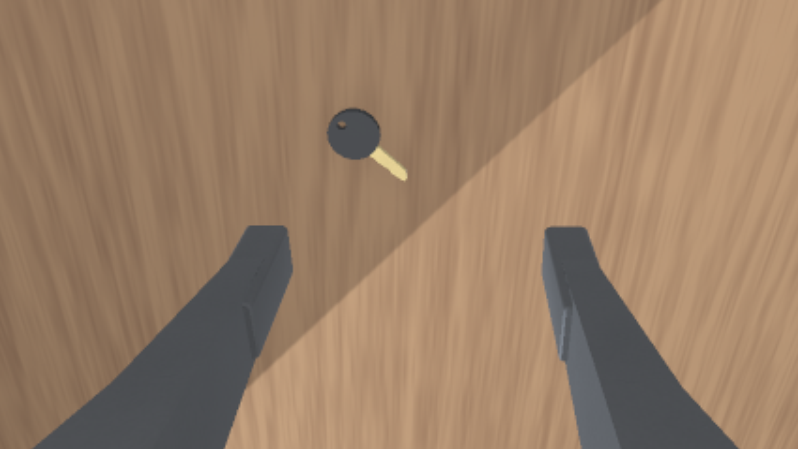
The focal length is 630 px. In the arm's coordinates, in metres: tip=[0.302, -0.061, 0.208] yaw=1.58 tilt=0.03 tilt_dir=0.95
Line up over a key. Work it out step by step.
Key: pixel (361, 139)
Going straight down, the gripper lands at: (424, 86)
Offset right in the picture: about -0.028 m
Offset up in the picture: about -0.023 m
Picture right, in the arm's axes = (cos(yaw), sin(yaw)) = (cos(1.58), sin(1.58)) = (-0.009, 1.000)
Picture up, in the arm's axes = (-sin(yaw), cos(yaw)) = (-1.000, -0.009)
Move = offset right * picture right + offset up * picture up = -0.028 * (-0.009, 1.000) + (-0.023) * (-1.000, -0.009) = (0.023, -0.028) m
Target = tip + move = (0.302, -0.061) + (0.023, -0.028) = (0.325, -0.089) m
Length of the move = sqrt(0.023^2 + (-0.028)^2) = 0.036 m
Lined up before the move (within 0.02 m)? 0.036 >= 0.02, so no
